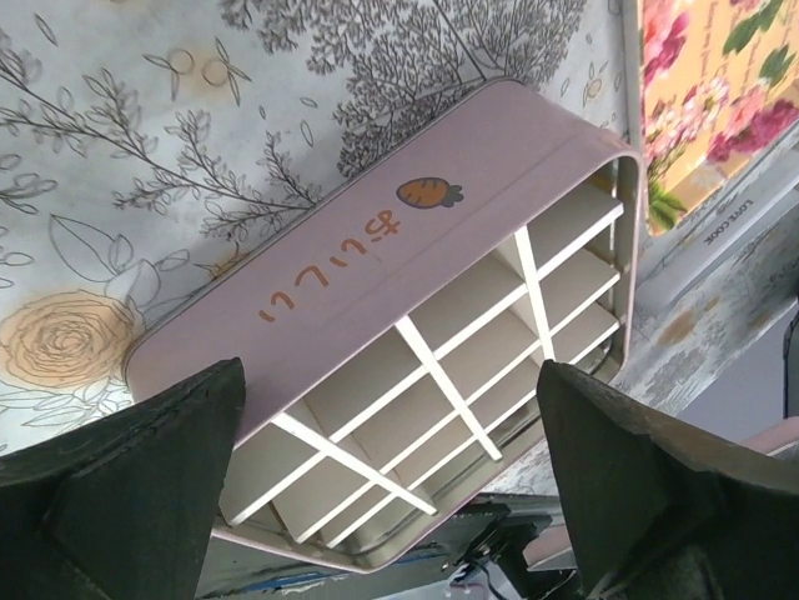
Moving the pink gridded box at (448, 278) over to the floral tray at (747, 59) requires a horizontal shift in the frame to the right.
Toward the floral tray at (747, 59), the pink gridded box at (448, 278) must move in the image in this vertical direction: up.
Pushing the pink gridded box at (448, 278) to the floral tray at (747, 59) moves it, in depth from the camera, farther
